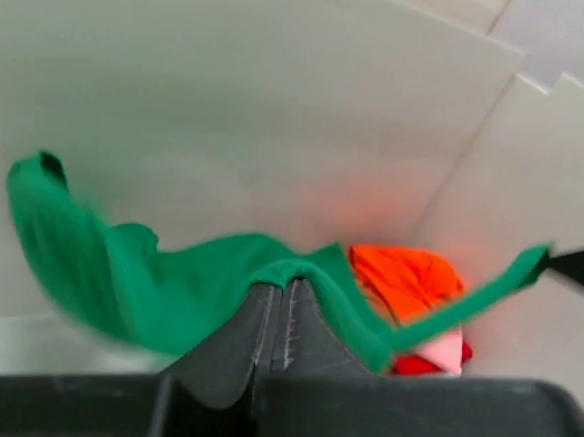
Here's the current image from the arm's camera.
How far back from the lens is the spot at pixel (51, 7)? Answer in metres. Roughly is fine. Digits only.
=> 0.52
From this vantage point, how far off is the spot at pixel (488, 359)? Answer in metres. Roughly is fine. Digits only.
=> 1.01
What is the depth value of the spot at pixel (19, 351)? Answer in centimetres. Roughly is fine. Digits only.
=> 67
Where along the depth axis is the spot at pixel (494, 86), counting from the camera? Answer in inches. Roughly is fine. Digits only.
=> 37
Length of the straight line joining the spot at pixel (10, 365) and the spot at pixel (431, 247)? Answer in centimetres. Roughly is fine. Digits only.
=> 82
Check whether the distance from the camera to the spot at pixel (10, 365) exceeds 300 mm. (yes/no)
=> yes
